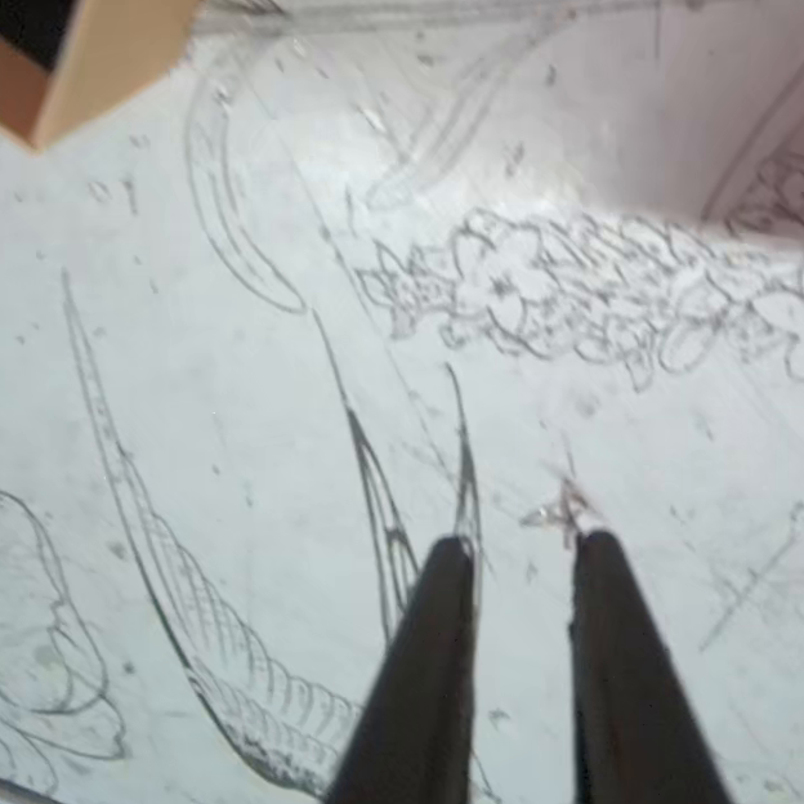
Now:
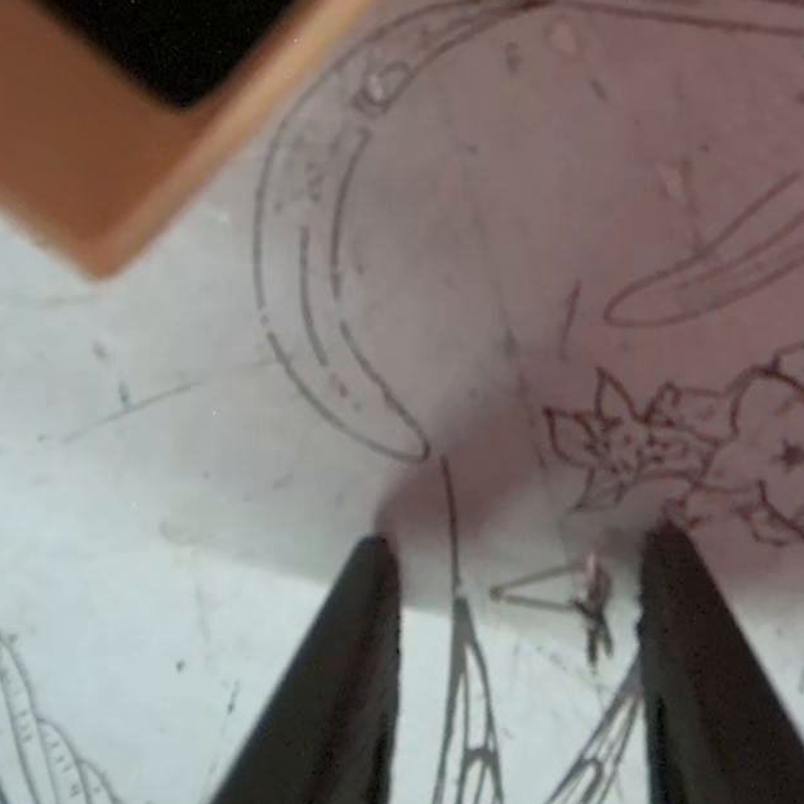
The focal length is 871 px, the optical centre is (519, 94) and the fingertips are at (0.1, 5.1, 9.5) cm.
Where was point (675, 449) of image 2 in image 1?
[433, 290]
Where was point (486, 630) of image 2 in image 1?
[371, 433]
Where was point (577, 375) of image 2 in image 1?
[365, 246]
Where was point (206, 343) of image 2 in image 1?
[183, 249]
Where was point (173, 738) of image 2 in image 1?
[224, 527]
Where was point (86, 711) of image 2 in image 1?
[177, 509]
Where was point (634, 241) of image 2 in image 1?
[368, 157]
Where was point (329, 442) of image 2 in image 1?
[255, 305]
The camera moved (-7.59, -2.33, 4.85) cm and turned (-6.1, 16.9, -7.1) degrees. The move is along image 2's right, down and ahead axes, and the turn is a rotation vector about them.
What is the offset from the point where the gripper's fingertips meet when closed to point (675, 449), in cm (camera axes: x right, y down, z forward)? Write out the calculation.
In image 1: (433, 290)
Lens distortion: small
Corrected for the turn = (433, 290) rotated by (6.1, -16.9, 7.1) degrees = (142, 176)
Shift in x = 142 - 675 = -533 px
Pixels from centre = 142 - 519 = -377 px
Depth = (focal length * move right - pixels from centre * move ahead) / shift = (871 * (-7.59) - (-377) * 4.85) / (-533) = (-6610.89 - (-1828.45)) / (-533) = -4782.44 / (-533) = 9.0 cm
Right of the camera ≈ 1.6 cm
Down from the camera ≈ 3.4 cm
Offset = (right, down, depth) - fingertips = (1.6, 3.4, 9.0) - (0.1, 5.1, 9.5) = (1.5, -1.7, -0.5) cm
Would the fingertips close on that exact spot? maybe
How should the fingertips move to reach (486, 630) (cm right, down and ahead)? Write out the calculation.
In image 1: (371, 433)
Lens distortion: small
Corrected for the turn = (371, 433) rotated by (6.1, -16.9, 7.1) degrees = (55, 321)
Shift in x = 55 - 486 = -431 px
Pixels from centre = 55 - 519 = -464 px
Depth = (focal length * move right - pixels from centre * move ahead) / shift = (871 * (-7.59) - (-464) * 4.85) / (-431) = (-6610.89 - (-2250.4)) / (-431) = -4360.49 / (-431) = 10.1 cm
Right of the camera ≈ -0.4 cm
Down from the camera ≈ 5.8 cm
Offset = (right, down, depth) - fingertips = (-0.4, 5.8, 10.1) - (0.1, 5.1, 9.5) = (-0.5, 0.7, 0.6) cm
Would the fingertips close on that exact spot? yes
